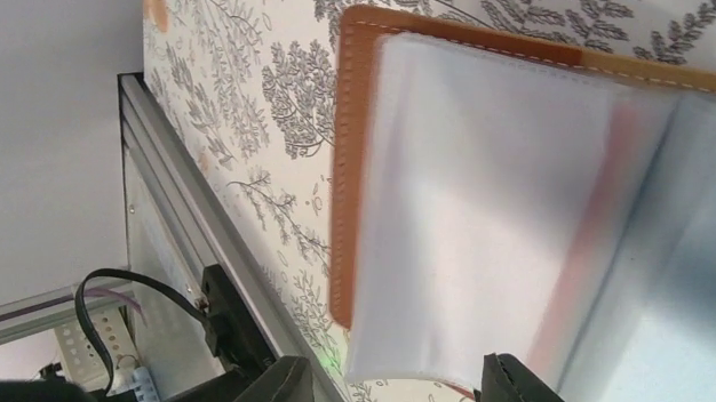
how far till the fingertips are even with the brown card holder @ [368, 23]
5.1cm.
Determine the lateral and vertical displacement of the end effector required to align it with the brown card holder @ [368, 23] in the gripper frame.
Left by 0.9cm, up by 6.1cm.
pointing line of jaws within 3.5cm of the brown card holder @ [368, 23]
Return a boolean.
False
